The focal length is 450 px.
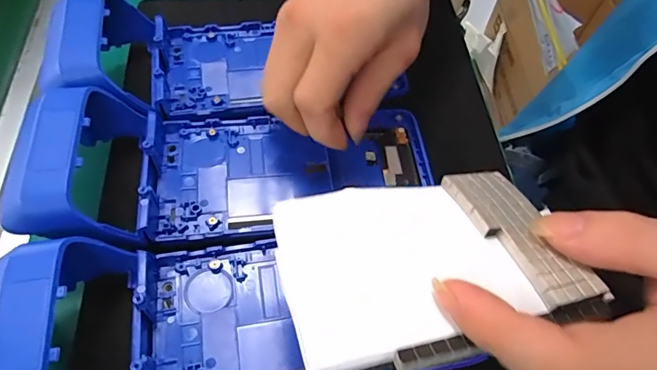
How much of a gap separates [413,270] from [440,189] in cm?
4.9

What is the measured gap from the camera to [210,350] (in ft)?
0.698

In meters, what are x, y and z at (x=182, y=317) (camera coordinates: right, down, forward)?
(-0.072, 0.066, 0.221)

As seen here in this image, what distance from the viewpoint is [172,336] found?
0.216 meters

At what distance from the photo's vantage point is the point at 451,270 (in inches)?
6.88

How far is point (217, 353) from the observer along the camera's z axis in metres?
0.212

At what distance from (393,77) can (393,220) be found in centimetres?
9.7

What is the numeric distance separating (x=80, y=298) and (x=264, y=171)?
11.8 cm

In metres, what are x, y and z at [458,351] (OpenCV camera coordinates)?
(0.043, 0.055, 0.147)

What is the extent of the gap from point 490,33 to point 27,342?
1352mm

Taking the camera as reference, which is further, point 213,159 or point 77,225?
point 213,159

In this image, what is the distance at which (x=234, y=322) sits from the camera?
0.221 metres

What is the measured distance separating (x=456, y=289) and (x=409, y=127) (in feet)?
0.533

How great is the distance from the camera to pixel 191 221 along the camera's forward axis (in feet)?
0.808

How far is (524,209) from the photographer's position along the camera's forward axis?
194 millimetres

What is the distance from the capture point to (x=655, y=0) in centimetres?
28.7

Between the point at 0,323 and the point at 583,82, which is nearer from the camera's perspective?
the point at 0,323

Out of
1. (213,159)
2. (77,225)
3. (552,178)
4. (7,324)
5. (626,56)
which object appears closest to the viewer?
(7,324)

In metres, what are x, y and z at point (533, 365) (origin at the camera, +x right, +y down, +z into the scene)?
(0.060, 0.053, 0.131)

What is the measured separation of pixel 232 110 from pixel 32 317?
0.160 m

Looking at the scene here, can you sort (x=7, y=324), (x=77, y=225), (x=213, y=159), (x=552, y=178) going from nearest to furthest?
(x=7, y=324)
(x=77, y=225)
(x=213, y=159)
(x=552, y=178)

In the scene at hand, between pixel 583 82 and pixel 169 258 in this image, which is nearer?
pixel 169 258

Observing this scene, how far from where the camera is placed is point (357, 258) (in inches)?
6.92
